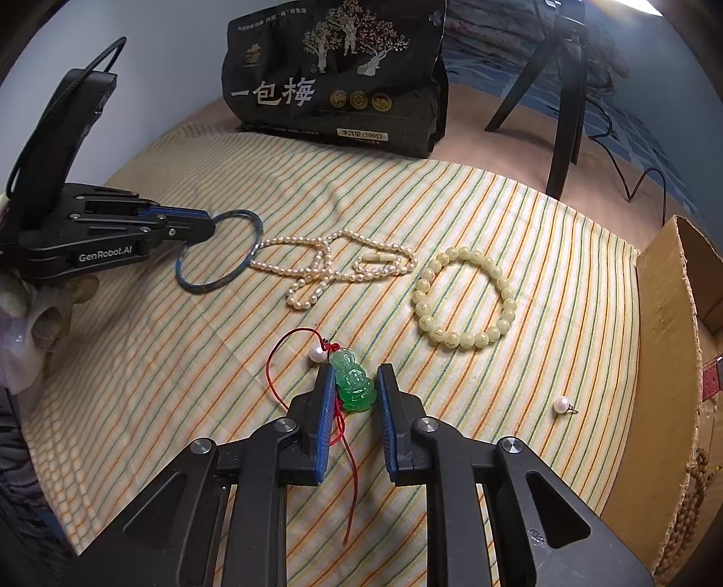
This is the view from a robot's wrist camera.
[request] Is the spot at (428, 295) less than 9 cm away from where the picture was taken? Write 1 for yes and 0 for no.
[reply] 0
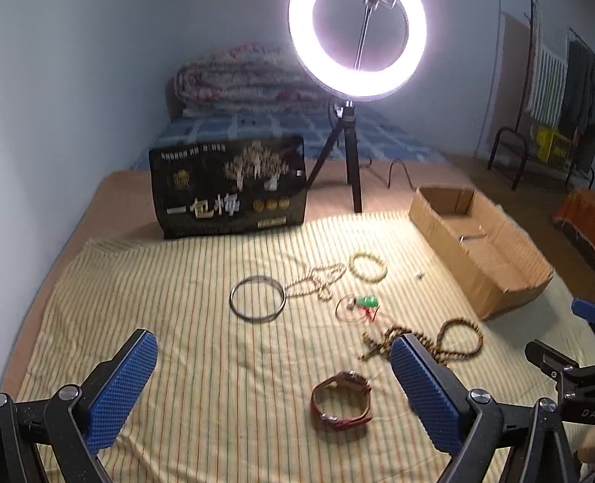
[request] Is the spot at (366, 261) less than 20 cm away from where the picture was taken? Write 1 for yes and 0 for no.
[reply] 0
